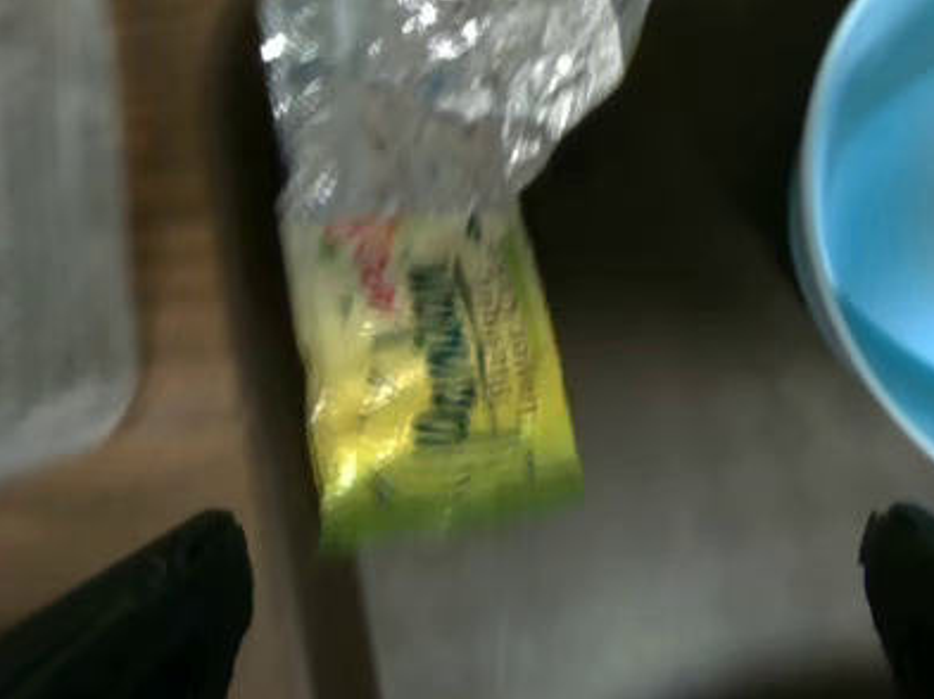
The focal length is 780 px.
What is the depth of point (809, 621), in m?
0.176
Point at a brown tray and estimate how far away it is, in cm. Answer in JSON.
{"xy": [676, 593], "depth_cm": 17.7}
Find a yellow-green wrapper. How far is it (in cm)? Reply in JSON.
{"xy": [438, 400], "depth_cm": 16.8}
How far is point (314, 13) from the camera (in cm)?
16.3
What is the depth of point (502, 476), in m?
0.163
